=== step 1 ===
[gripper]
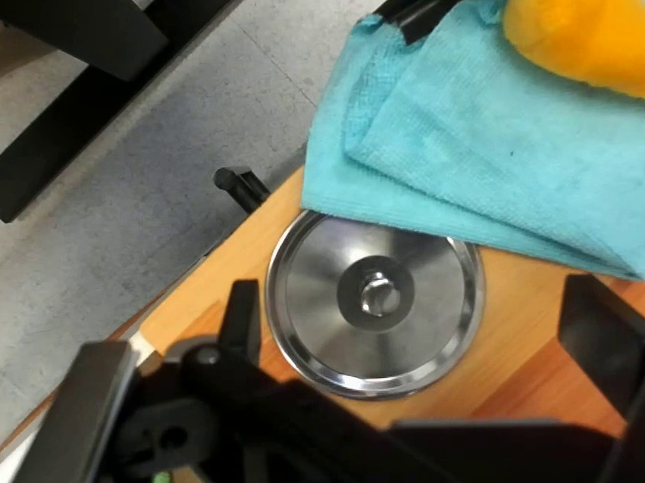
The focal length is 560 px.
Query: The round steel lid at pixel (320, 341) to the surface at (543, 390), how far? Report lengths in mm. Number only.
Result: 107
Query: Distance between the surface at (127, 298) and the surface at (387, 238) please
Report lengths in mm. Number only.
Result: 661
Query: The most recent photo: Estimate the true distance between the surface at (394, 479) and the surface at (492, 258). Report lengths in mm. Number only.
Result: 191
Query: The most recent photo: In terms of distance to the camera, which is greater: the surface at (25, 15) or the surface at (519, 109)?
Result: surface at (25, 15)
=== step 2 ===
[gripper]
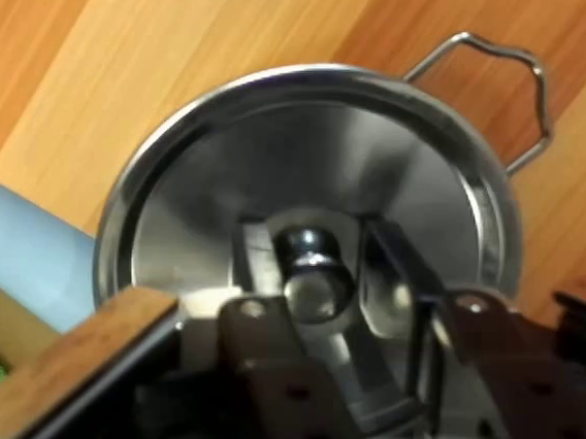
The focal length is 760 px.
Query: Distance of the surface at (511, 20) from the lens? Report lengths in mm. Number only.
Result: 197
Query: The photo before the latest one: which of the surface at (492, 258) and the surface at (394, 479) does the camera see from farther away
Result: surface at (492, 258)
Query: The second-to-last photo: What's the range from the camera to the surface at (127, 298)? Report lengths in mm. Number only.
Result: 820
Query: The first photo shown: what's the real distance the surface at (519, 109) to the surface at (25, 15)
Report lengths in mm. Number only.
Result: 377
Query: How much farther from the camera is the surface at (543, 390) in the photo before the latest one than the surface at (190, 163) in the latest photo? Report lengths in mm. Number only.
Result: 85
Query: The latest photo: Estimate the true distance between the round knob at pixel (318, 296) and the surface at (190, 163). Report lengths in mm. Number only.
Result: 42
